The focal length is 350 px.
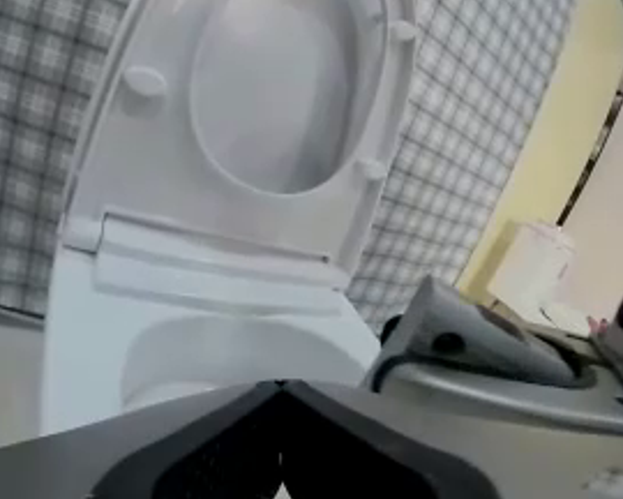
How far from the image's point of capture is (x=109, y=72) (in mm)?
253

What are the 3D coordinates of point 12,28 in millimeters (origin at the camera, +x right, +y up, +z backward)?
(-463, 335, -357)

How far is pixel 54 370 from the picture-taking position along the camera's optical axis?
7.68 inches

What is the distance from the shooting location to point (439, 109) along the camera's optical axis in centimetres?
84.1

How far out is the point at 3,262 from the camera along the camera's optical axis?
526mm

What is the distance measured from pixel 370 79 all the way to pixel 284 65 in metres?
0.112

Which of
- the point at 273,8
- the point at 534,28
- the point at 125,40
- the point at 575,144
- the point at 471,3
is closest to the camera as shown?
the point at 125,40

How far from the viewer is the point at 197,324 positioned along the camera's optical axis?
0.340 metres

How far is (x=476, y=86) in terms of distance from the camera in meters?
0.867

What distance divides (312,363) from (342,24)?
43.7 cm

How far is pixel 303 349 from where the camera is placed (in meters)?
0.407

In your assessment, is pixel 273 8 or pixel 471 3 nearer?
pixel 273 8

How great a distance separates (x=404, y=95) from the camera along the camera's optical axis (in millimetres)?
433

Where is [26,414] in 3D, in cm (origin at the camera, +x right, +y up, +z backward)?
(-50.0, -32.3, -49.3)

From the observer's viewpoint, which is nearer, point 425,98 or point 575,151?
point 425,98

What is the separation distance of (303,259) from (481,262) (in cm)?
109.6

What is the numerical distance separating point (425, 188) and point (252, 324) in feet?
2.442

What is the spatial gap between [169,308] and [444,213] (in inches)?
37.04

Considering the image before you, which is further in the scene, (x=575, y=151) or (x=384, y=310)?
(x=575, y=151)

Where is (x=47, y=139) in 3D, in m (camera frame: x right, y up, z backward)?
(-0.444, 0.176, -0.468)

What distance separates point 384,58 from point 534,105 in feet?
3.148

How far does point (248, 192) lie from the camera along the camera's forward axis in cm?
36.9

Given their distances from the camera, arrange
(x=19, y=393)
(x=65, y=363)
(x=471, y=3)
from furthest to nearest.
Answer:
(x=471, y=3), (x=19, y=393), (x=65, y=363)
